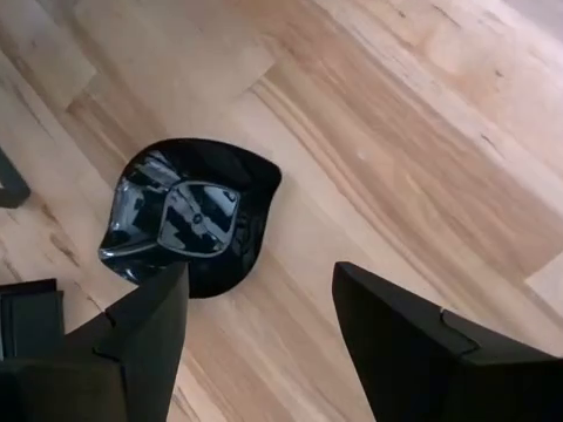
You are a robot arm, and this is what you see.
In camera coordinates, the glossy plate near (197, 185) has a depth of 20 cm.
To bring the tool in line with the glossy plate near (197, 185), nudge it left.
